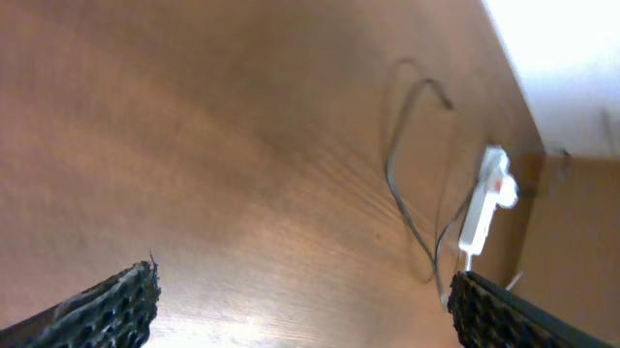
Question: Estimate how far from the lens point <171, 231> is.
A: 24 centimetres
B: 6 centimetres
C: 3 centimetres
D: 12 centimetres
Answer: A: 24 centimetres

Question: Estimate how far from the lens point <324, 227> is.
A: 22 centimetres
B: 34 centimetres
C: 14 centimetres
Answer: B: 34 centimetres

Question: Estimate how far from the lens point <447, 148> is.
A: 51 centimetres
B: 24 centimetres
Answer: A: 51 centimetres

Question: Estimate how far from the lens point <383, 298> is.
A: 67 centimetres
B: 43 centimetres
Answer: B: 43 centimetres

